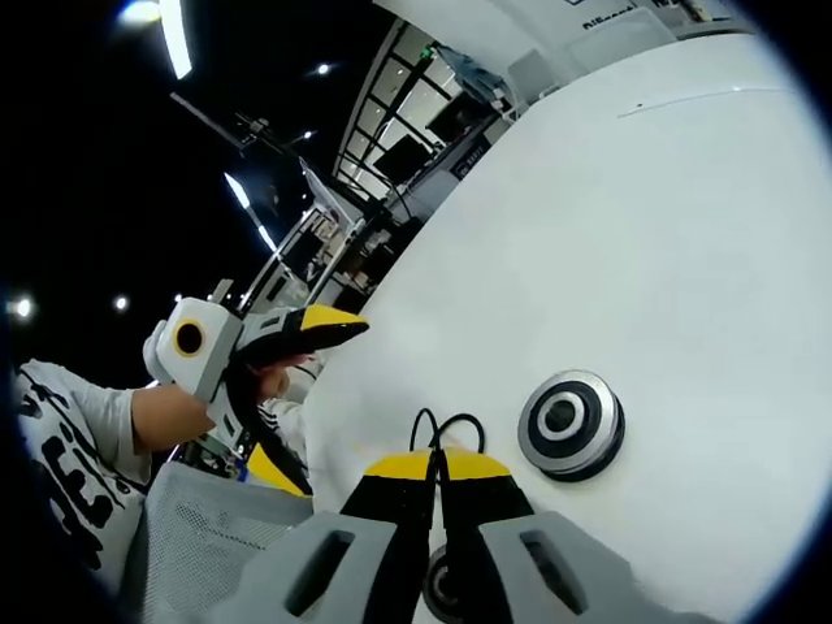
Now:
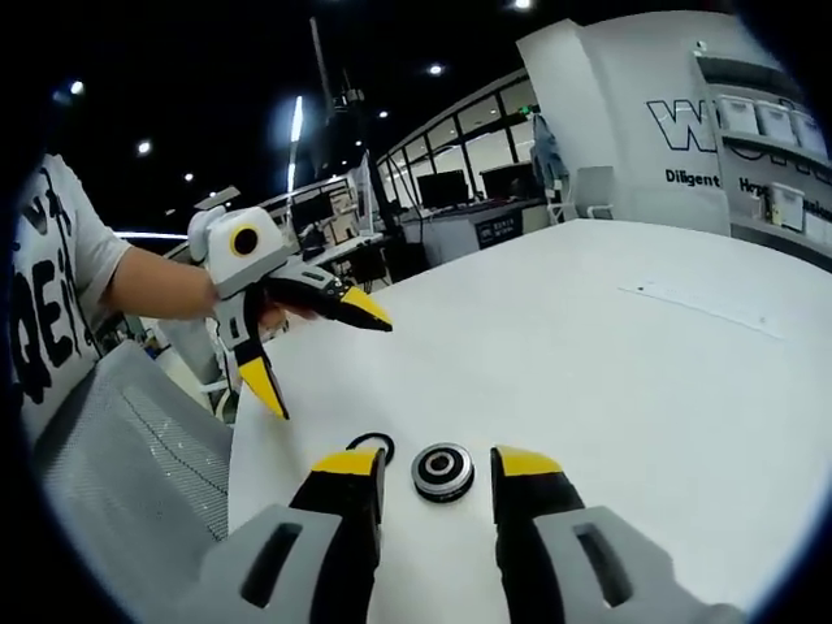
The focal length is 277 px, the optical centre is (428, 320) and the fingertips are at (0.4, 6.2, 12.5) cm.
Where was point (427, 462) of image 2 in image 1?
[536, 422]
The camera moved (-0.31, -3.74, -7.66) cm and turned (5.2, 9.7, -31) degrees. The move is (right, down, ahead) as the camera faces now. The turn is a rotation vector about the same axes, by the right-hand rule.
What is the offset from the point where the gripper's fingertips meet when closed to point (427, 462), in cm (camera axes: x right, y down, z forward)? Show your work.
Match in image 1: (536, 422)
Lens distortion: too large to triangulate
Depth ≈ 17.3 cm
Right of the camera ≈ -0.1 cm
Down from the camera ≈ 9.7 cm
From the fingertips = (right, down, depth) - fingertips = (-0.1, 9.7, 17.3) - (0.4, 6.2, 12.5) = (-0.5, 3.5, 4.8) cm
If I closed now, would that point be between the fingertips? no
